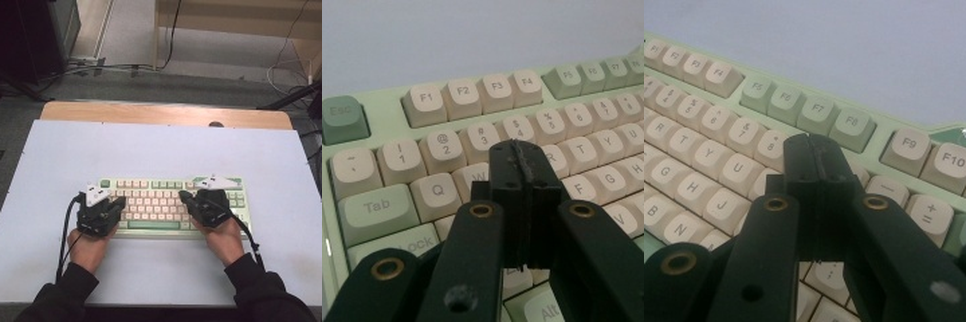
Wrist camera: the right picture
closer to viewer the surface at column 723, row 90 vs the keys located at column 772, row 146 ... the keys located at column 772, row 146
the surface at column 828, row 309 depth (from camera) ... 0.11 meters
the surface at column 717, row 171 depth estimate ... 0.14 meters
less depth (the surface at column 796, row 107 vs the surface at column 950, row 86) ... the surface at column 796, row 107
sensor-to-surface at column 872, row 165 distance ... 0.14 meters
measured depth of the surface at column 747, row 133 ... 0.15 meters
